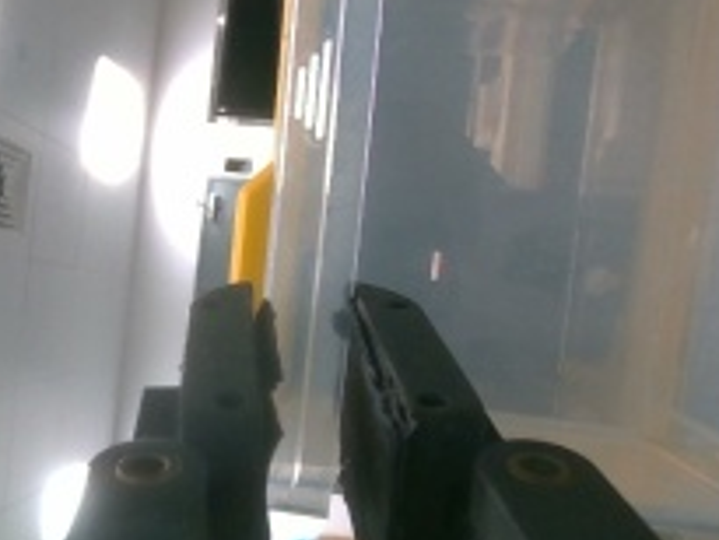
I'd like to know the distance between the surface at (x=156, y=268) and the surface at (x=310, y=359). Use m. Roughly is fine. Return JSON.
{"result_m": 4.0}
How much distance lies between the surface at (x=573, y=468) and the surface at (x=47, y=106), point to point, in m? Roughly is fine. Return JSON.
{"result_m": 3.4}
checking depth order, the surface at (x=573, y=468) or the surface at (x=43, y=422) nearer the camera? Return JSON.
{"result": "surface at (x=573, y=468)"}
